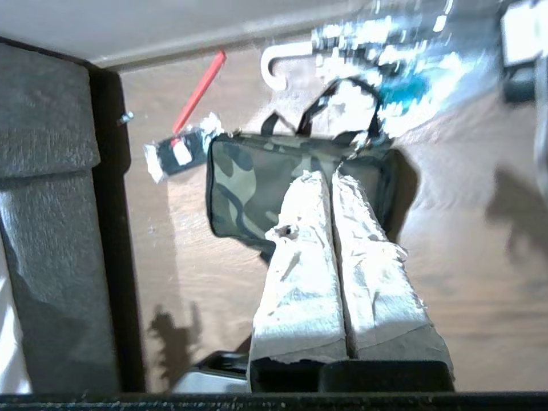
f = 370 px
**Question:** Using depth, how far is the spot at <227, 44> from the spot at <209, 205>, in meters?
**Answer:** 0.362 m.

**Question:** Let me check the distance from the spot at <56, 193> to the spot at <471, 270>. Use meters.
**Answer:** 0.887 m.

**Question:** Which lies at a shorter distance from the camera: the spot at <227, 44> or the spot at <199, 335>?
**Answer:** The spot at <227, 44>.

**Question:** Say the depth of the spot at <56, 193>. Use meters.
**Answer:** 0.837 m.

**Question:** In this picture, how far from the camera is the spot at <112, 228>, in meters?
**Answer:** 1.048 m.

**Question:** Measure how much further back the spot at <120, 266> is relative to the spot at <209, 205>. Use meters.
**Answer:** 0.368 m.

